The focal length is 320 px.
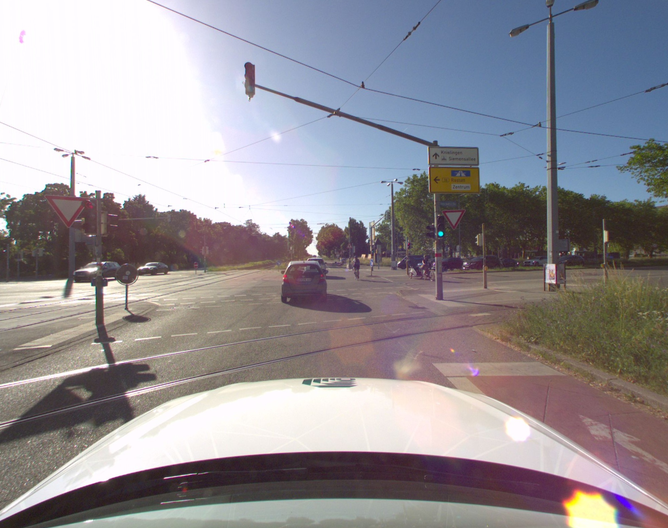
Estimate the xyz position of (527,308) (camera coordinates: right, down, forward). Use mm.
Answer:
(3986, 903, 6876)

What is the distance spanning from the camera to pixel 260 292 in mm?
16088

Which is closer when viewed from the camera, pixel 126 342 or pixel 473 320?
pixel 126 342

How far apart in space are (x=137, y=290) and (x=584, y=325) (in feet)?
66.0

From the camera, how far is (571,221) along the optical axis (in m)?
68.6

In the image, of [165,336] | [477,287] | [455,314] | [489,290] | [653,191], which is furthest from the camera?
[653,191]

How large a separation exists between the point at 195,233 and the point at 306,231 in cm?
2429

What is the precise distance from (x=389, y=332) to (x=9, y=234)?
231 feet

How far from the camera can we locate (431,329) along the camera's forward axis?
7.22m

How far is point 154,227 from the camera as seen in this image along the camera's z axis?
69.7 meters

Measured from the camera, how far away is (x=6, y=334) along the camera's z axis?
7.27 meters

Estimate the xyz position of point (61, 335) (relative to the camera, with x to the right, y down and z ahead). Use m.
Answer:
(-5.95, 1.54, 6.96)

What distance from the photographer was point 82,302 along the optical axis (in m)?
13.0

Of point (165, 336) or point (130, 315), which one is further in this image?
point (130, 315)

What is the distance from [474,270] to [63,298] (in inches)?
1232

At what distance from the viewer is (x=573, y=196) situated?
74133mm

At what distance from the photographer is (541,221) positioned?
64243 millimetres

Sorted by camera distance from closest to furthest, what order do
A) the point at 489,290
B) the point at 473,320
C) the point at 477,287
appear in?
the point at 473,320 → the point at 489,290 → the point at 477,287

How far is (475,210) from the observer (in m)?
59.6

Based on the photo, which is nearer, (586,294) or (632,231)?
(586,294)

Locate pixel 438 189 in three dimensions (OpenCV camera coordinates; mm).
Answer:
(3898, -2777, 12237)

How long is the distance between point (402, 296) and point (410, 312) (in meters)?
4.51

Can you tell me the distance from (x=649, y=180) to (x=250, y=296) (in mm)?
36489
